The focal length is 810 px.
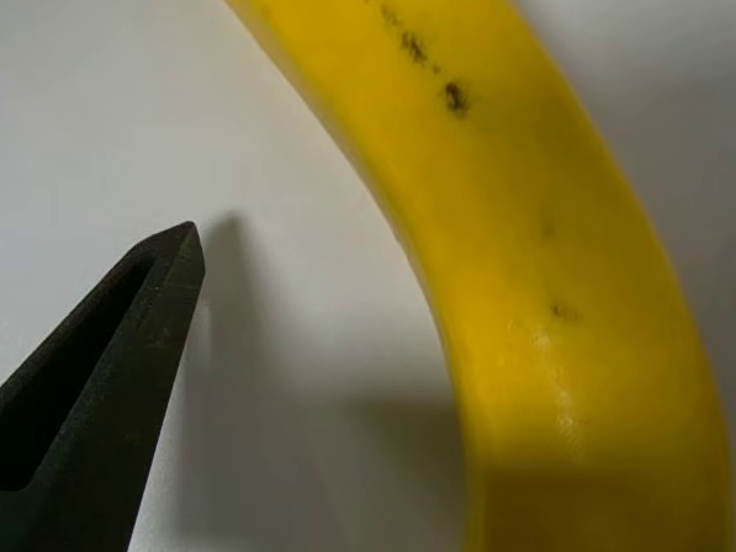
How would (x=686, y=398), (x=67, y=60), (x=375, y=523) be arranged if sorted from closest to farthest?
(x=686, y=398) → (x=375, y=523) → (x=67, y=60)

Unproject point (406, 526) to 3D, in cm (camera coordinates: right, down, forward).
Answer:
(0.7, 4.3, 13.6)

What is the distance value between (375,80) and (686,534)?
0.268ft

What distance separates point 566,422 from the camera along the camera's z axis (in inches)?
4.36

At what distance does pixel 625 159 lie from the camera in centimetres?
15.5

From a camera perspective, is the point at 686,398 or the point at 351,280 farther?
the point at 351,280

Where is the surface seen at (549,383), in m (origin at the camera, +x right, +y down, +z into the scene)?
(0.026, 0.015, 0.113)

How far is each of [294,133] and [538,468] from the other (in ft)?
0.259

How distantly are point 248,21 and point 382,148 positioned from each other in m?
0.043

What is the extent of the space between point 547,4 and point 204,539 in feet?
0.400

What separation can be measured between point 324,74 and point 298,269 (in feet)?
0.117

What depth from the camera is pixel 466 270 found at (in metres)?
0.120

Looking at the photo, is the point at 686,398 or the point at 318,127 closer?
the point at 686,398

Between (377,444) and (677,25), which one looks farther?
(677,25)

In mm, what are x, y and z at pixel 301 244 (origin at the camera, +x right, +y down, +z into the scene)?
(-12, -6, 149)

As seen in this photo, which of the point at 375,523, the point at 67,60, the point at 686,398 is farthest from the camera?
the point at 67,60

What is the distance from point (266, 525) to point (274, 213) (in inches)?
2.18

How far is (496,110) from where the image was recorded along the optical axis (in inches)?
4.80

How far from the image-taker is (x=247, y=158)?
0.503 feet

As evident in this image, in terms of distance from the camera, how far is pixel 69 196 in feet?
0.494

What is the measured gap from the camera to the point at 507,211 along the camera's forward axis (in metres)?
0.118

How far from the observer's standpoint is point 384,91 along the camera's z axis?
127 millimetres

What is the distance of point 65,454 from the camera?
0.279ft
